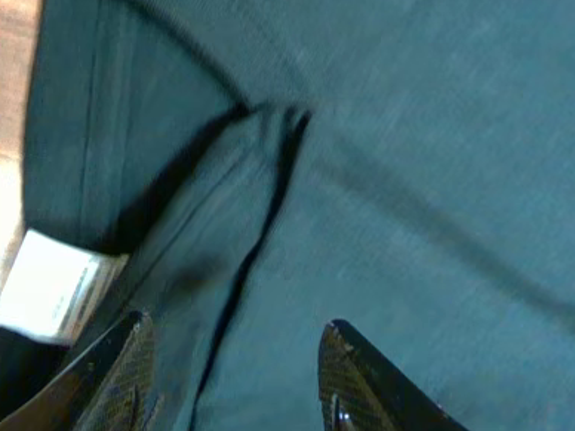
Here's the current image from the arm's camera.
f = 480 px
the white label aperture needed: 28mm
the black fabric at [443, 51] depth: 183mm
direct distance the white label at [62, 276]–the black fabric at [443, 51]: 158mm
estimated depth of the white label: 146mm
